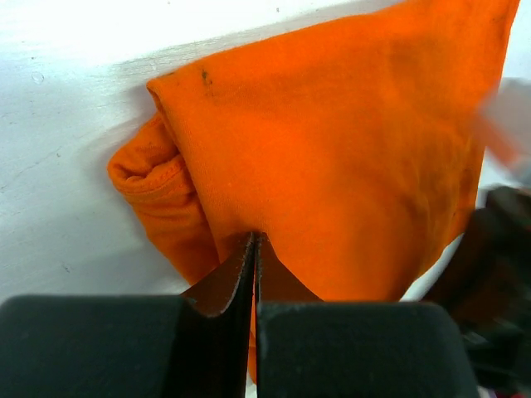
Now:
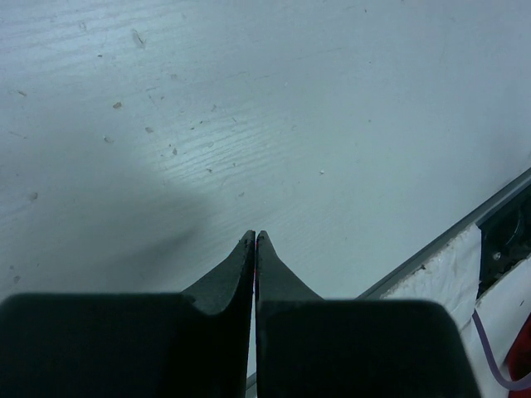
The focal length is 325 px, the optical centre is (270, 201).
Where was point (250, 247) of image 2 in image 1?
on the gripper
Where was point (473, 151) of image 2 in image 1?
hidden
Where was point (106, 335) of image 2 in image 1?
on the gripper
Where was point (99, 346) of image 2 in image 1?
on the gripper
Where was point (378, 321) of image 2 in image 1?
on the gripper
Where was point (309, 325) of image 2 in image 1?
on the gripper
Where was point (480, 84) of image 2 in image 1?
hidden
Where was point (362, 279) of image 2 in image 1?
hidden
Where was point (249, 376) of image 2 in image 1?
on the gripper
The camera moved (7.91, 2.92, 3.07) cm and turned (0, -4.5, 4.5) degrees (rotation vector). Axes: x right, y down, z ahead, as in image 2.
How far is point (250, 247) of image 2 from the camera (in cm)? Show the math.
Match in image 1: it moves with the camera, so can't triangulate
Depth ~ 12.9 cm
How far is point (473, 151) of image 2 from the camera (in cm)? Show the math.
Match in image 1: hidden, so can't triangulate
Depth ~ 29.8 cm
